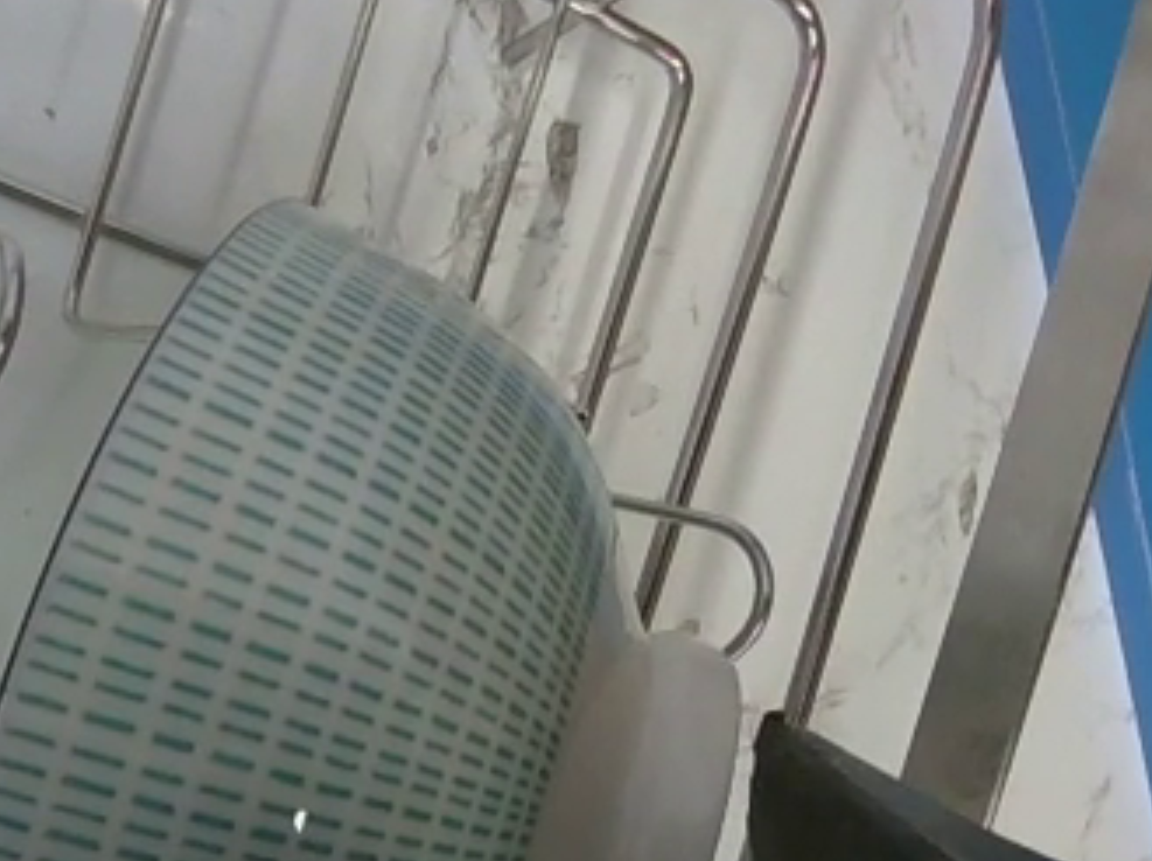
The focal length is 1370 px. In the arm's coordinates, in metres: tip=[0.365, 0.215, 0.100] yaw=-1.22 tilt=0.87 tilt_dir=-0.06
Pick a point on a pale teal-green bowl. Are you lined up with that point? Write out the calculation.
Pale teal-green bowl: pixel (316, 845)
Spot straight below the gripper: (361, 757)
Offset right in the picture ~ -0.020 m
Offset up in the picture ~ 0.003 m
Picture right, in the arm's axes = (cos(yaw), sin(yaw)) = (cos(-1.22), sin(-1.22)) = (0.344, -0.939)
Picture up, in the arm's axes = (-sin(yaw), cos(yaw)) = (0.939, 0.344)
Move = offset right * picture right + offset up * picture up = -0.020 * (0.344, -0.939) + 0.003 * (0.939, 0.344) = (-0.004, 0.020) m
New position = tip + move = (0.365, 0.215) + (-0.004, 0.020) = (0.361, 0.235) m
Length of the move = sqrt((-0.004)**2 + 0.020**2) = 0.02040 m
Lined up (within 0.02 m)? 0.02040 >= 0.02, so no
